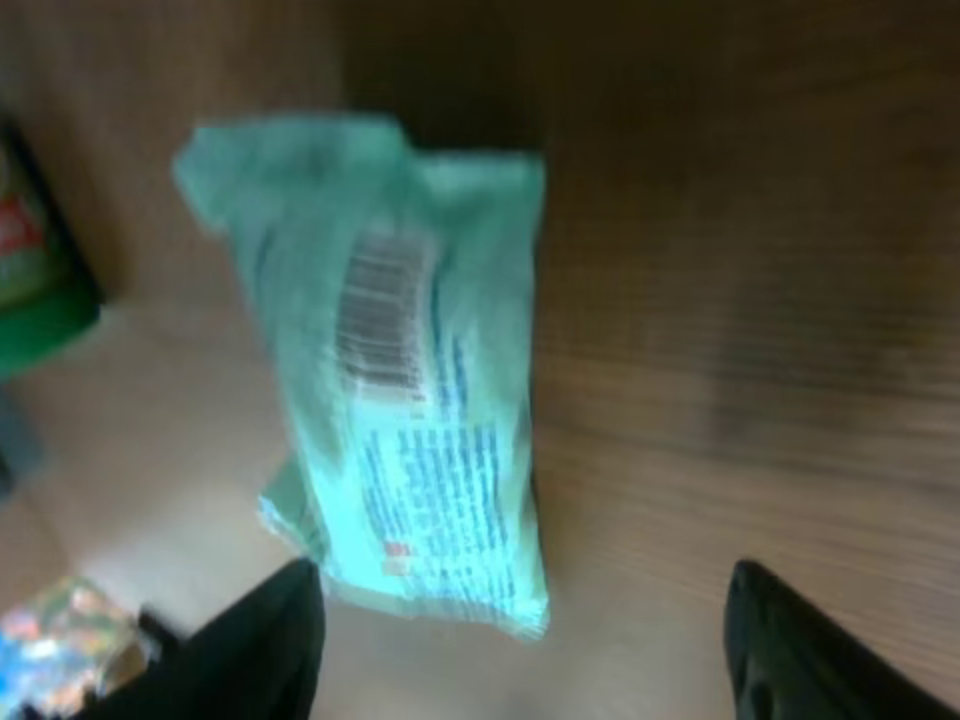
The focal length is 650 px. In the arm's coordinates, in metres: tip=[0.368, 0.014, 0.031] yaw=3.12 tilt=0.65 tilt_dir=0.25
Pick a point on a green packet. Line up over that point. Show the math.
Green packet: at (377, 231)
Where the gripper would land: (649, 442)
Error right in the image ≈ -0.036 m
Error up in the image ≈ 0.043 m
Image right, in the arm's axes = (cos(yaw), sin(yaw)) = (cos(3.12), sin(3.12)) = (-1.000, 0.022)
Image up, in the arm's axes = (-sin(yaw), cos(yaw)) = (-0.022, -1.000)
Move = error right × image right + error up × image up = -0.036 × (-1.000, 0.022) + 0.043 × (-0.022, -1.000) = (0.035, -0.044) m
Goal = tip + move = (0.368, 0.014) + (0.035, -0.044) = (0.403, -0.030) m
Length of the move = √(0.035² + (-0.044)²) = 0.056 m
Lined up already (within 0.02 m)? 0.056 ≥ 0.02, so no
